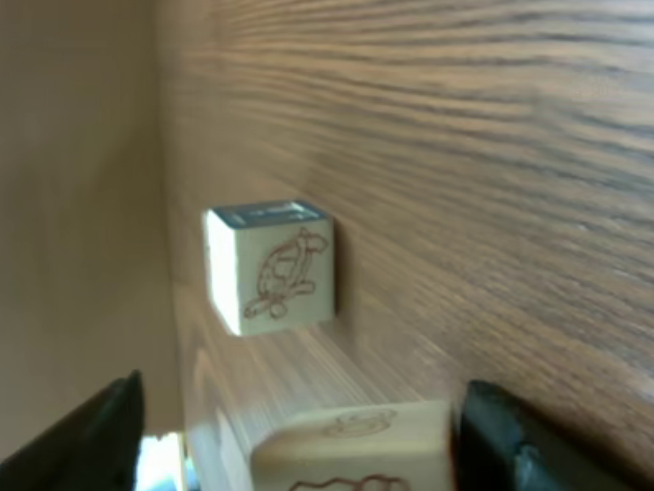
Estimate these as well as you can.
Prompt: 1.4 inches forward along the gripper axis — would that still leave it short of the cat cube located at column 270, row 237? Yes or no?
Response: yes

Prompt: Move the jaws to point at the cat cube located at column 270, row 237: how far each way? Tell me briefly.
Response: Move the gripper 0.3 inches to the left and 0.3 inches up.

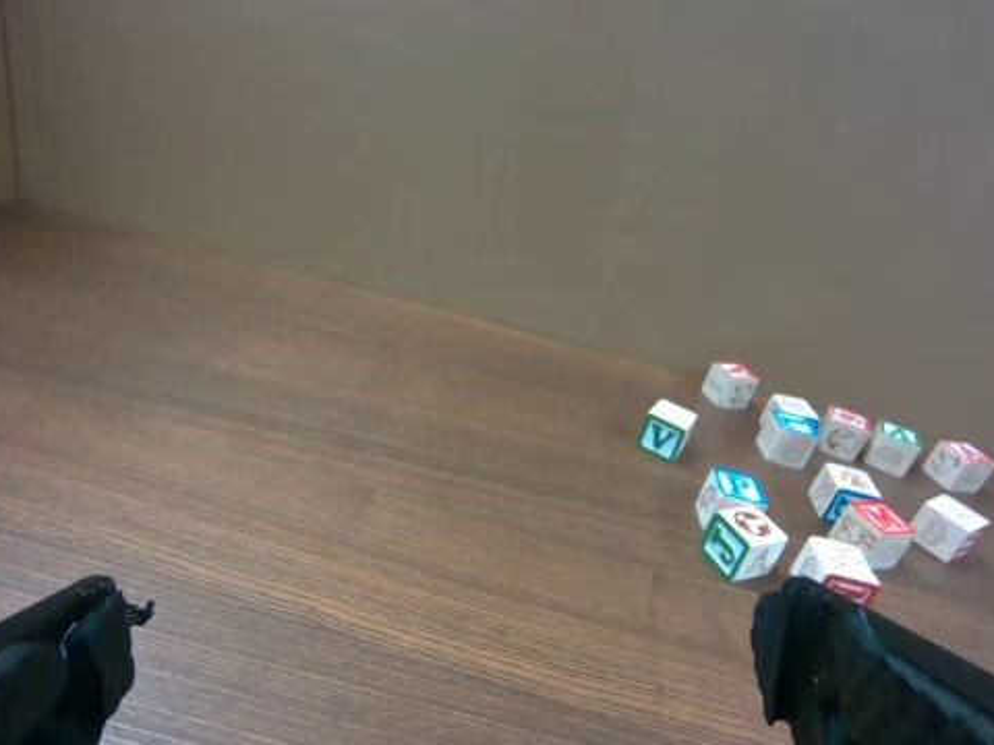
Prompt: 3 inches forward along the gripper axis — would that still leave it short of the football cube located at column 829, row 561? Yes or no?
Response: yes

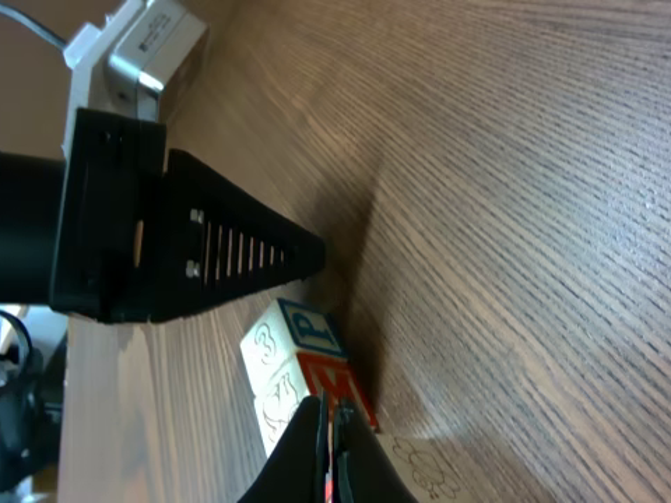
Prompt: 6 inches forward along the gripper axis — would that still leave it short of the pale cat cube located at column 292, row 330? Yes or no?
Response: no

